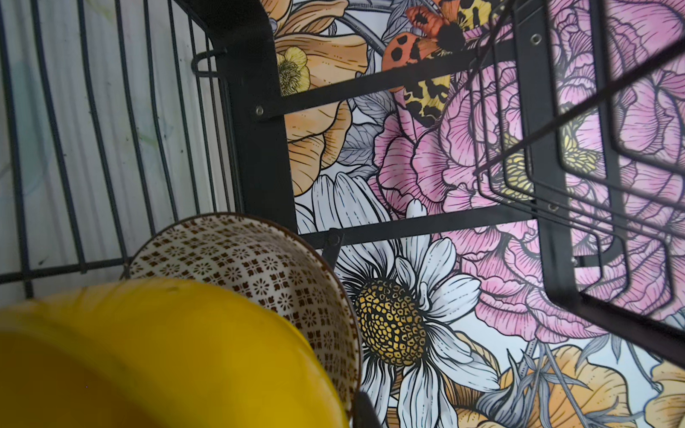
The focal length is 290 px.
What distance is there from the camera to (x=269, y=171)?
21.7 centimetres

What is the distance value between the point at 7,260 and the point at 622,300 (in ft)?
1.497

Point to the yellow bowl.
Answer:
(146,383)

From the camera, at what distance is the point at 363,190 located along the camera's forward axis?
328 mm

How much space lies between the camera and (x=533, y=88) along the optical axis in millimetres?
183

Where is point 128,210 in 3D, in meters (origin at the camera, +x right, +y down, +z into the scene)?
(-0.116, -0.001, 0.152)

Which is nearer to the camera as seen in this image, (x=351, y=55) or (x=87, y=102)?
(x=87, y=102)

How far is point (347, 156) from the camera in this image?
0.330 m

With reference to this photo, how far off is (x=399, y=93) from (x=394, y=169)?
7.3cm

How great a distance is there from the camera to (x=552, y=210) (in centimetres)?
17.7

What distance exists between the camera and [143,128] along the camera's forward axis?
0.170m

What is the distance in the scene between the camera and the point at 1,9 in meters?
0.114

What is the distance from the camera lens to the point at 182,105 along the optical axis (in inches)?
7.93

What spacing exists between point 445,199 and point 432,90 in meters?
0.106

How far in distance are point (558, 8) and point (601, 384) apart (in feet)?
1.172

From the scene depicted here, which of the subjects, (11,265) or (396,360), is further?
(396,360)

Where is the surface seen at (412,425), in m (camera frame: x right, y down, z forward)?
(0.085, 0.244, 0.332)

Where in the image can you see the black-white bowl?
(253, 260)

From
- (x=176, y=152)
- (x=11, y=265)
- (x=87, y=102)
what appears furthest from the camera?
(x=176, y=152)
